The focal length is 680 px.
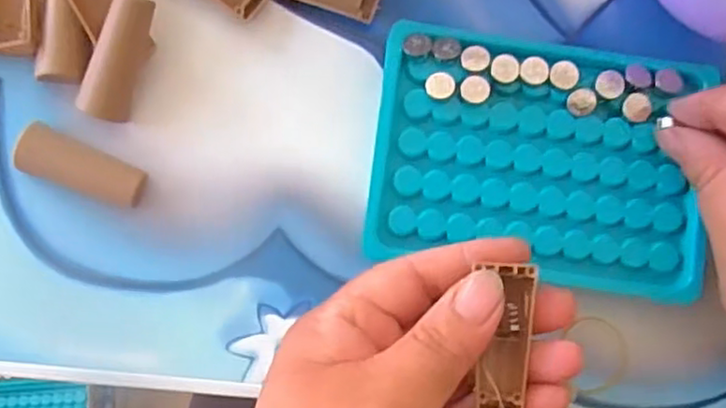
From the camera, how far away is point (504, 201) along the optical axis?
0.268 m

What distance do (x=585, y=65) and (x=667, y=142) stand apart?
0.043 meters

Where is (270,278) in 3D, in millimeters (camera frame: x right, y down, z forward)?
(-38, 31, 273)

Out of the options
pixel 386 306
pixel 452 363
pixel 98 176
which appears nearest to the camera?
pixel 452 363

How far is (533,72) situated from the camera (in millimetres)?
271

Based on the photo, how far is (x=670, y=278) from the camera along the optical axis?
26.8 cm

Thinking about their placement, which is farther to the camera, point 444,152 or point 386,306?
point 444,152

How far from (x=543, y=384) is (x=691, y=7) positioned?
0.153m

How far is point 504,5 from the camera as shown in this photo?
0.969ft

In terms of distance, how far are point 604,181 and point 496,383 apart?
9.8cm

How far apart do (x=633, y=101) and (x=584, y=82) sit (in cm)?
2.1

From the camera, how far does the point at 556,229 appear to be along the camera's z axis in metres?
0.268

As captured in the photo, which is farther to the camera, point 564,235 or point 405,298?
point 564,235

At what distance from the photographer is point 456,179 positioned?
268 millimetres

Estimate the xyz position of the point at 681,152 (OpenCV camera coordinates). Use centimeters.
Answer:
(12.0, -1.9, 26.1)

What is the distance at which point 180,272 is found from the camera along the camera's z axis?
0.273m

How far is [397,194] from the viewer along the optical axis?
26.5 centimetres

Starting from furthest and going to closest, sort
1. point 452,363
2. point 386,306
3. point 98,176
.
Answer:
1. point 98,176
2. point 386,306
3. point 452,363

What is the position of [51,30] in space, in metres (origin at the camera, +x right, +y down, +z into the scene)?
(-0.124, -0.069, 0.270)

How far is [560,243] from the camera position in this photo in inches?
10.50

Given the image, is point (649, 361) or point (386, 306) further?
point (649, 361)

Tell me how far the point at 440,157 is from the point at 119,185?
0.417ft
